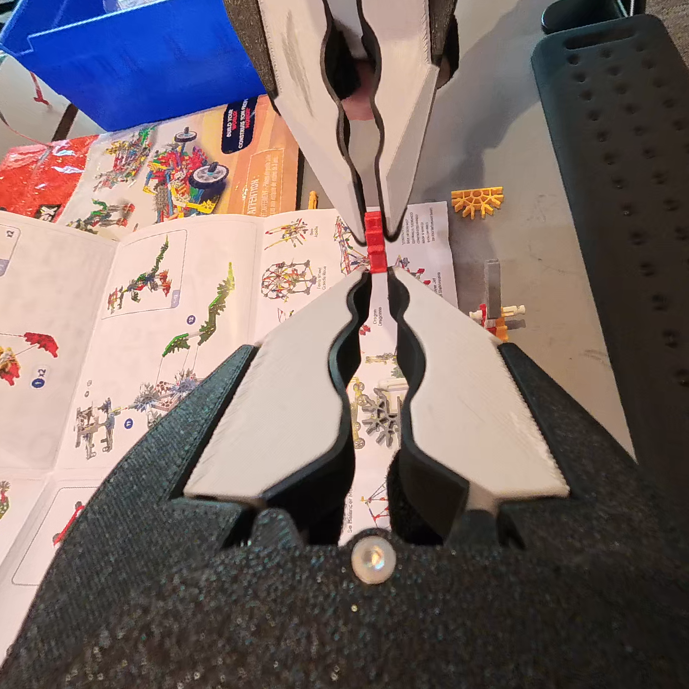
**Question:** What's the depth to the blue bin seen at column 130, row 52?
**Answer:** I'd say 33.7 cm.

**Question:** How far is the desk seen at column 519, row 131 located from the instruction sheet seen at column 180, row 301?
**Answer:** Around 29.7 cm, point to point.

**Question:** The instruction sheet seen at column 180, row 301 is how far from the camera?
**Answer:** Maybe 29.8 cm.

**Question:** Of the two, the surface at column 183, row 123 and the desk seen at column 519, row 131, which one is farther back?
**Answer:** The surface at column 183, row 123 is further away.

**Question:** Is the surface at column 388, row 456 farther from the camera than the surface at column 83, row 28, or is it the other way around?
**Answer:** The surface at column 83, row 28 is the more distant one.

